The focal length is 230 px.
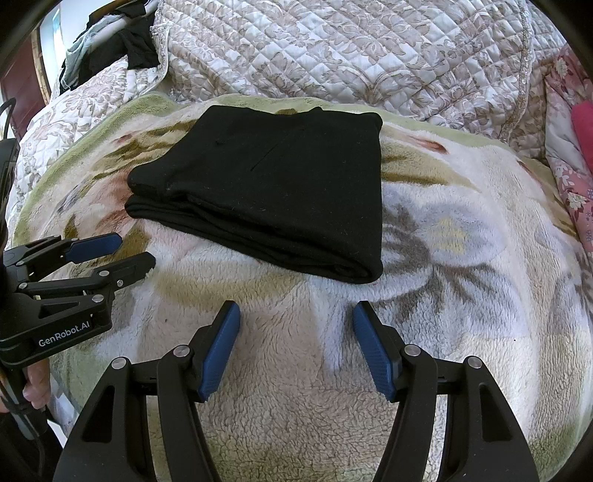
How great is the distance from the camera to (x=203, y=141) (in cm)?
20.0

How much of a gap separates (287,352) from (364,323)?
0.133 feet

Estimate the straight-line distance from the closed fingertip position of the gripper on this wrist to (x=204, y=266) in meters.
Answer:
0.066

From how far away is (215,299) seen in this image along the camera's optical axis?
0.411 feet

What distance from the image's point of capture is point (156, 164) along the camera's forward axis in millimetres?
170

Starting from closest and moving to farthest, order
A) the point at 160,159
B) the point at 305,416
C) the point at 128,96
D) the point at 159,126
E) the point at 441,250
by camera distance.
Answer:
the point at 305,416 < the point at 441,250 < the point at 160,159 < the point at 159,126 < the point at 128,96

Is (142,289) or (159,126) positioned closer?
(142,289)

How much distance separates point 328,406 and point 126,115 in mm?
546

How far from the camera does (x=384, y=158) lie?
0.204m

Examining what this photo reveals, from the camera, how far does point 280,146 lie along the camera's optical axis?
182mm

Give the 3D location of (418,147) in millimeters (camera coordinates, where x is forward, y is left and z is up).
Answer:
(207, -136, 111)

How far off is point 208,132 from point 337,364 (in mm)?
239

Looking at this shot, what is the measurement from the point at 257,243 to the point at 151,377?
3.76 inches

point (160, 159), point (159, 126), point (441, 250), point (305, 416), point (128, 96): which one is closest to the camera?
point (305, 416)

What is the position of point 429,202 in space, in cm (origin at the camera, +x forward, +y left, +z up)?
(16.7, -11.4, 3.8)

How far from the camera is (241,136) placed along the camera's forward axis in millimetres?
202

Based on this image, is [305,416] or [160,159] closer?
[305,416]

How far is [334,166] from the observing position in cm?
15.3

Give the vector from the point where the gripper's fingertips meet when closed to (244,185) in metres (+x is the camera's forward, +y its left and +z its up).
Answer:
(0.016, 0.035, 0.078)

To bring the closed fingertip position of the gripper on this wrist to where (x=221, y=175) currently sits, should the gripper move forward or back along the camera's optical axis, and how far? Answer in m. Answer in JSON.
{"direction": "forward", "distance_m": 0.028}

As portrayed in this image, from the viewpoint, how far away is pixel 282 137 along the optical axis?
193mm

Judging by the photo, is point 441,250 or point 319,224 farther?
point 441,250

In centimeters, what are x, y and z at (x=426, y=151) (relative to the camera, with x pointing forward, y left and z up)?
(20.3, -14.4, 10.6)

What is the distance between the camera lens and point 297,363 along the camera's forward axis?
0.101 meters

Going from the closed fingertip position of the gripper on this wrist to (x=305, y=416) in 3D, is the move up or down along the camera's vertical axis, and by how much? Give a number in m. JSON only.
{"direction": "down", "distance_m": 0.041}

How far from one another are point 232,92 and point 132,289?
1.401 feet

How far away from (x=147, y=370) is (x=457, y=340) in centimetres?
15.2
